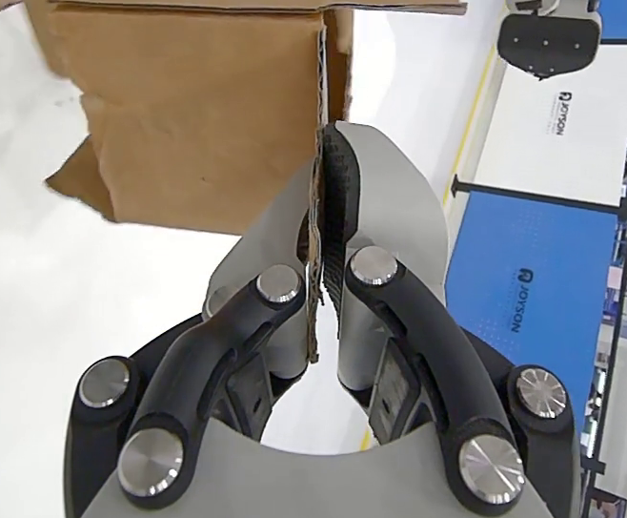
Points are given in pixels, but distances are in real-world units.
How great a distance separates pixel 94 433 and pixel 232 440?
2.1 centimetres

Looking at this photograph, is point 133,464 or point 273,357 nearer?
point 133,464

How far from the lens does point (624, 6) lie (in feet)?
9.270

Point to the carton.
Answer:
(188, 111)

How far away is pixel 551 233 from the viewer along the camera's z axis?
2695 mm

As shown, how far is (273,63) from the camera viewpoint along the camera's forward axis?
10.5 centimetres

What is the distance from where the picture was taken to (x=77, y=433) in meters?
0.074

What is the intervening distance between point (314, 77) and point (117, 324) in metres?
0.322

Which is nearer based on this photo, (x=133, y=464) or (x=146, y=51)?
(x=133, y=464)

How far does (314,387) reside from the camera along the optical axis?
2.116 metres

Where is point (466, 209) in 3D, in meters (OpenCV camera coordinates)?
(0.951, -0.300, 2.944)

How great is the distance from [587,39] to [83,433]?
302 millimetres

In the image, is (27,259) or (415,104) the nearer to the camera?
(27,259)

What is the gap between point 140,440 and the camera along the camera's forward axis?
6.6 centimetres

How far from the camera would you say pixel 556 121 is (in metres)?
2.937

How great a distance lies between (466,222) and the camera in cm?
292.6

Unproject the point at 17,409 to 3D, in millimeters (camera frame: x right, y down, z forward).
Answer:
(-195, 96, 331)

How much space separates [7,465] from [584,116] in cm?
339.9
